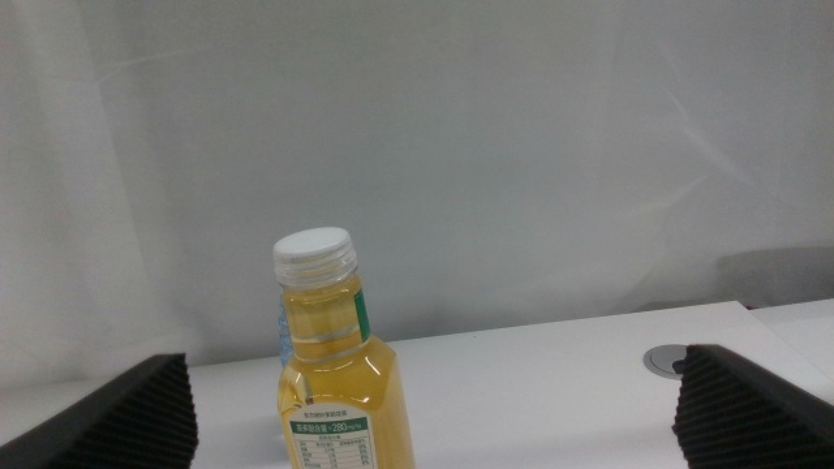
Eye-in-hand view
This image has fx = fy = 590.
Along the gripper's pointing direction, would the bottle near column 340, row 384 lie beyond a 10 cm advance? Yes
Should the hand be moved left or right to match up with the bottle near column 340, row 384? Left
